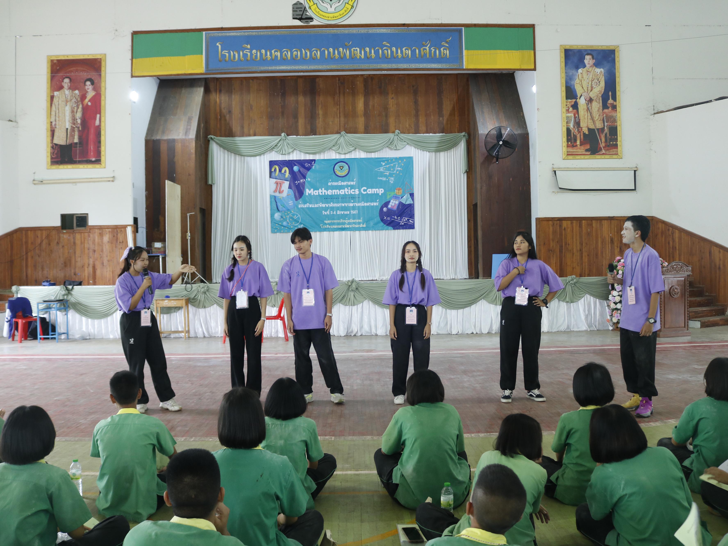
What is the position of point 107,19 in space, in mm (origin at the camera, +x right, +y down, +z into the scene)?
(-5219, -5160, 10430)

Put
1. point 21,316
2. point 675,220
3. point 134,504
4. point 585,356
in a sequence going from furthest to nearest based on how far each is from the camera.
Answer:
point 675,220 > point 21,316 > point 585,356 > point 134,504

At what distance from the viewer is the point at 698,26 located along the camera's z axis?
10.6 metres

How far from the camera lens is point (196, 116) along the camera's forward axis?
11.2 meters

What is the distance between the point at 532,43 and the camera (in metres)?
10.4

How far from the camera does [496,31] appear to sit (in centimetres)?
1041

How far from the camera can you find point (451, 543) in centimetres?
131

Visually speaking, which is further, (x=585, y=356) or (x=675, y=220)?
(x=675, y=220)

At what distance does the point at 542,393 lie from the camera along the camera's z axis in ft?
15.4

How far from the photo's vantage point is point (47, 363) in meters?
6.49

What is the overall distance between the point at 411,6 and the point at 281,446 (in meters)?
10.3

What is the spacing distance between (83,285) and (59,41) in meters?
5.06

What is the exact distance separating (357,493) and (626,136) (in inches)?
403

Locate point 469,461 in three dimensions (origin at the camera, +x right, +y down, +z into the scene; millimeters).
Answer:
(637, 1138, 3098)

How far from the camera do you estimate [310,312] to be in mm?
4445

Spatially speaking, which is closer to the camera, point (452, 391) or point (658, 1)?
point (452, 391)

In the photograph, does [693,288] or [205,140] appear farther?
[205,140]

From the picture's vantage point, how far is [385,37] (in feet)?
34.3

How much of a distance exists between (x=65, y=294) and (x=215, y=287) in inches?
100

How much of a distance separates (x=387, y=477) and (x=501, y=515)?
124 cm

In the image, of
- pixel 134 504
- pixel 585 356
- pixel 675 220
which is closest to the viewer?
pixel 134 504

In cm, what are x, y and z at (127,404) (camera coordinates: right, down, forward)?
(-116, 65, 251)

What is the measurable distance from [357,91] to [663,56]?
6435 millimetres
